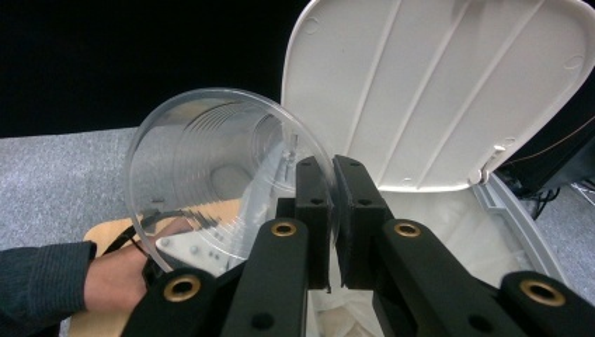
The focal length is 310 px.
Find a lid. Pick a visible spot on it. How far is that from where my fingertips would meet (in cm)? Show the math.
Where the fingertips would meet: pixel (321, 185), depth ~ 11.2 cm
Lid: pixel (427, 82), depth ~ 17.8 cm
Ahead = object depth - fingertip depth = 17.8 - 11.2 = 6.6 cm
Right of the fingertips ~ 6.7 cm
Down from the fingertips ~ -5.7 cm
Total distance = sqrt(ahead**2 + right**2 + down**2) = sqrt(6.6**2 + 6.7**2 + (-5.7)**2) = 11.0 cm
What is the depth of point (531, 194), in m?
1.435
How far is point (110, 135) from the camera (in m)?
1.431
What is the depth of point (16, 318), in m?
0.291
